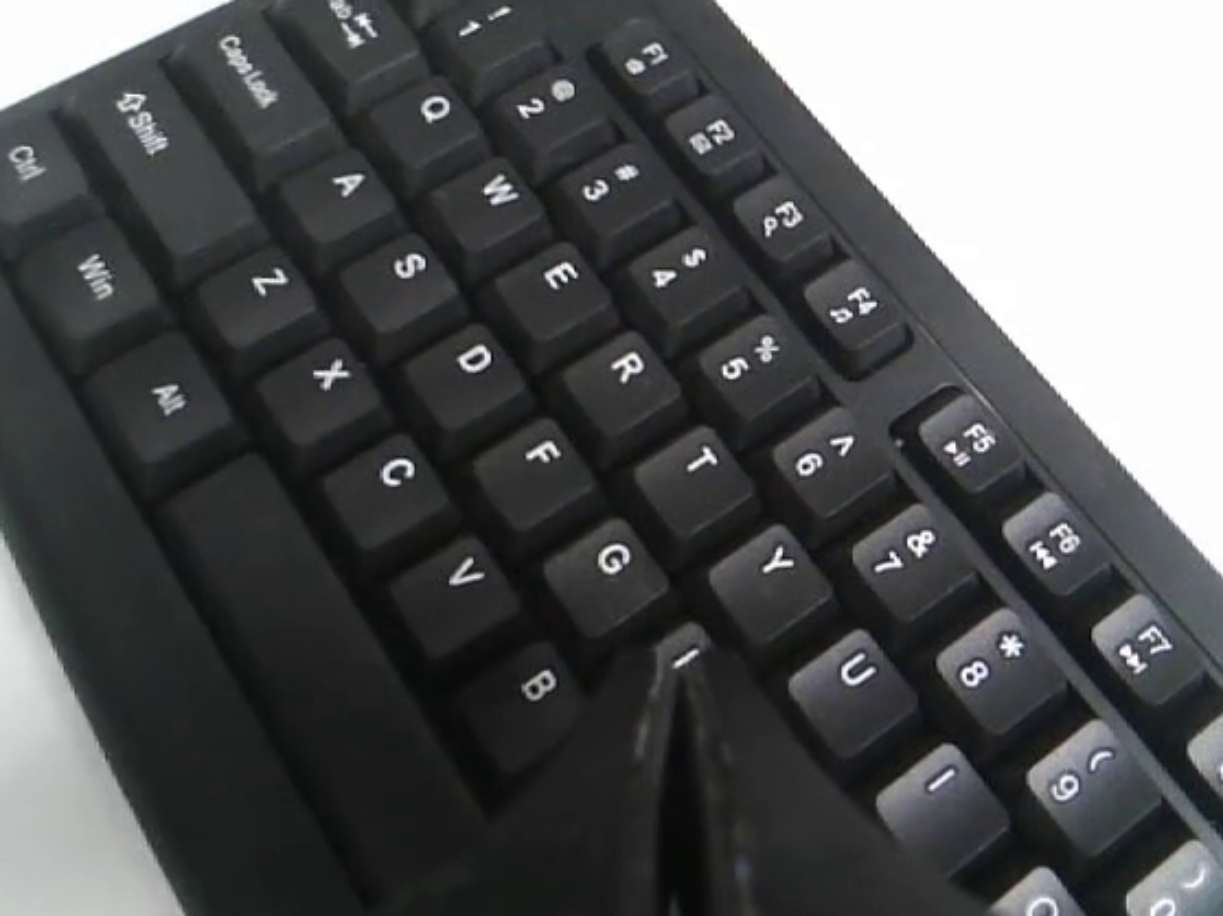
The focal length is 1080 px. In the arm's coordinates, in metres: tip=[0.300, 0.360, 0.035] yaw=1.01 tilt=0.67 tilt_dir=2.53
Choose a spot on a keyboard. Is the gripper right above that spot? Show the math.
Keyboard: pixel (481, 349)
Going straight down, the gripper lands at: (658, 793)
Error right in the image ~ -0.028 m
Error up in the image ~ 0.065 m
Image right, in the arm's axes = (cos(yaw), sin(yaw)) = (cos(1.01), sin(1.01)) = (0.532, 0.847)
Image up, in the arm's axes = (-sin(yaw), cos(yaw)) = (-0.847, 0.532)
Move = error right * image right + error up * image up = -0.028 * (0.532, 0.847) + 0.065 * (-0.847, 0.532) = (-0.070, 0.011) m
Goal = tip + move = (0.300, 0.360) + (-0.070, 0.011) = (0.230, 0.371) m
Length of the move = sqrt((-0.070)**2 + 0.011**2) = 0.071 m
Lined up (within 0.02 m)? 0.071 >= 0.02, so no
